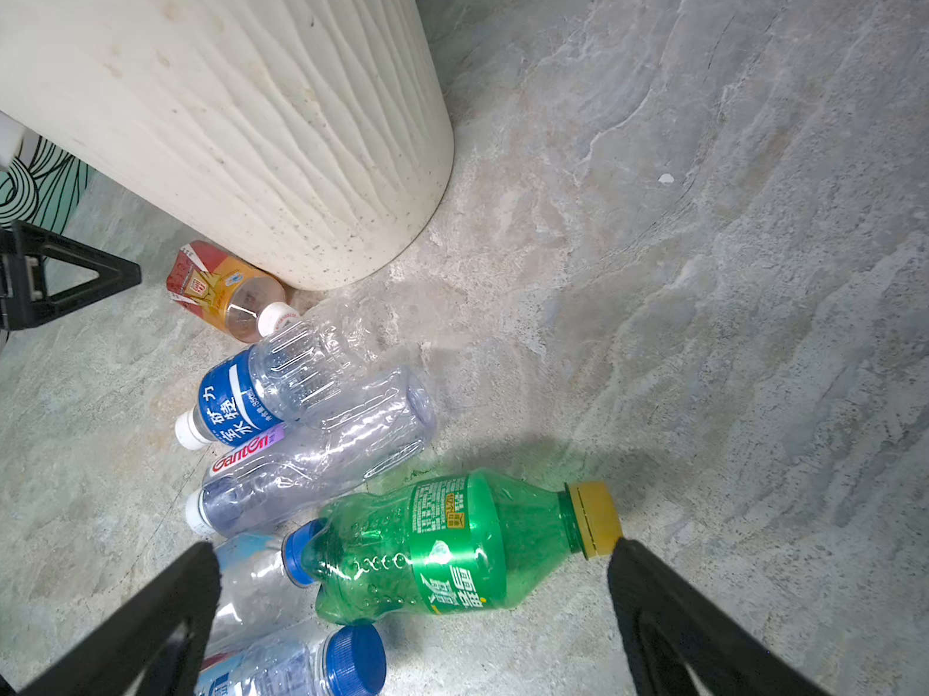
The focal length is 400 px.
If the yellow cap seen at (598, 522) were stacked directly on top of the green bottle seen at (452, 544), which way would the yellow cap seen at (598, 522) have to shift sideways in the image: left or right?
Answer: left
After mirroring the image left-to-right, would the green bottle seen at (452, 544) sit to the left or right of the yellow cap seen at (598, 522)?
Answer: right
